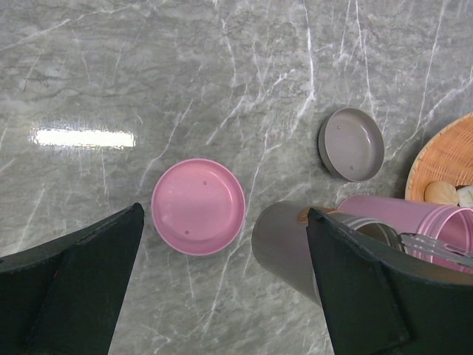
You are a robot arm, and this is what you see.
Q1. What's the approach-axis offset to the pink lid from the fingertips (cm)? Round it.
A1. Close to 12cm.

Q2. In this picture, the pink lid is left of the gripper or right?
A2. Left, that's it.

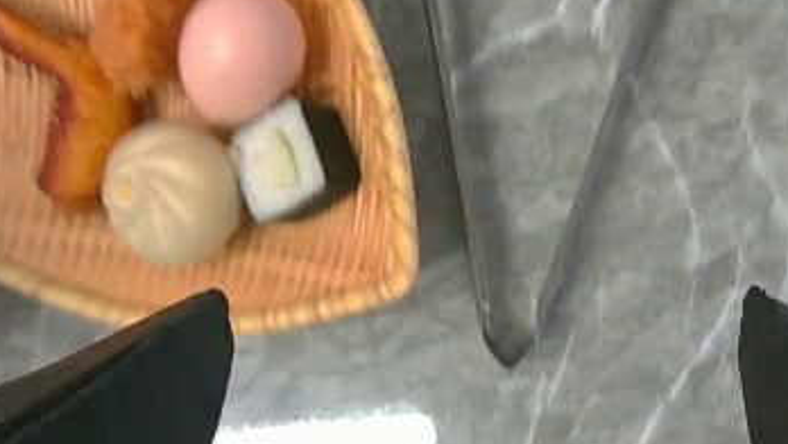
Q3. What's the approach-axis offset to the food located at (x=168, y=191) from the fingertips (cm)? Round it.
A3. Close to 14cm.

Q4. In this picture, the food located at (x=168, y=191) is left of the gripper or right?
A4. Left, that's it.

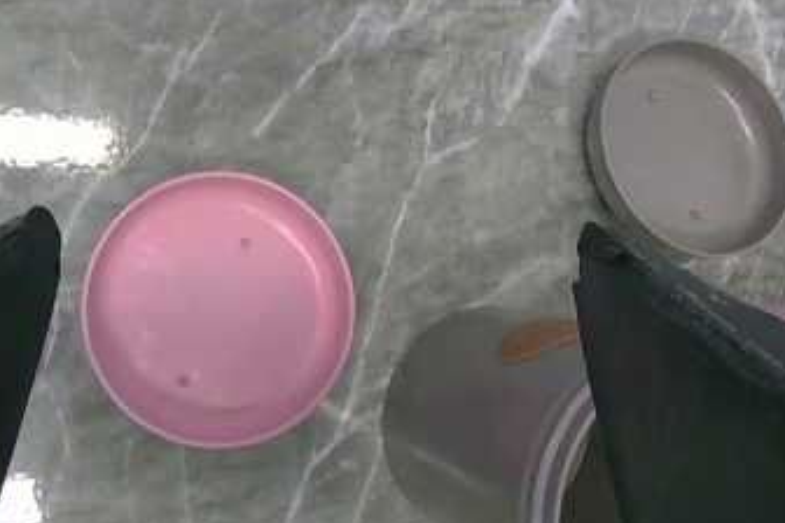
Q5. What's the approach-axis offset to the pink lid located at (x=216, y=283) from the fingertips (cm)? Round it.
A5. Close to 12cm.

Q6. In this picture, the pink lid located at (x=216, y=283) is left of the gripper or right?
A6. Left, that's it.

